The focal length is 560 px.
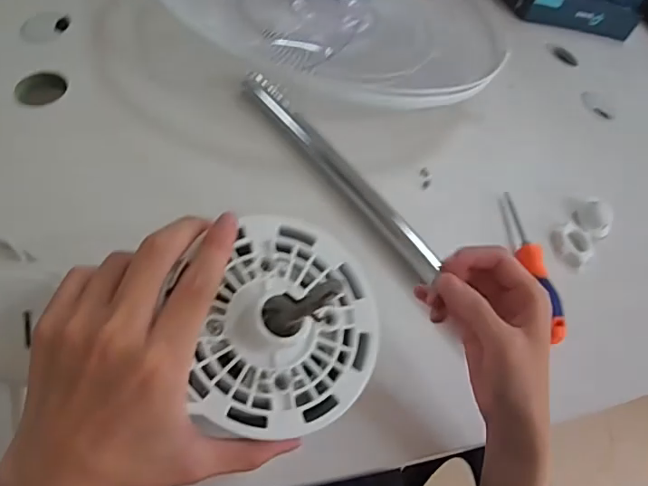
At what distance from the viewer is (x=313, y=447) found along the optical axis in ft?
1.362

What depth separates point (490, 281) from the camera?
0.385 m

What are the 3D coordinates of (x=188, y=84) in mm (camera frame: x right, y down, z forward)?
(-140, -172, 565)

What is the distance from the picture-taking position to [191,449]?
0.251m

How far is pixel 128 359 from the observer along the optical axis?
228mm

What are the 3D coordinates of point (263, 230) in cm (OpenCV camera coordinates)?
(-3.2, -0.7, 29.8)

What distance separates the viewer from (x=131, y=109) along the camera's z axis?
1.731 feet

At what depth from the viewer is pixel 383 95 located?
0.614m

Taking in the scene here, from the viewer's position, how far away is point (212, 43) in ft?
2.009

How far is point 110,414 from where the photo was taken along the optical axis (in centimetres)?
22.4

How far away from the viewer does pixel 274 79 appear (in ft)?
1.941

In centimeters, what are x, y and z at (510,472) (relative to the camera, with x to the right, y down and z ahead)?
(14.2, 16.4, 37.1)
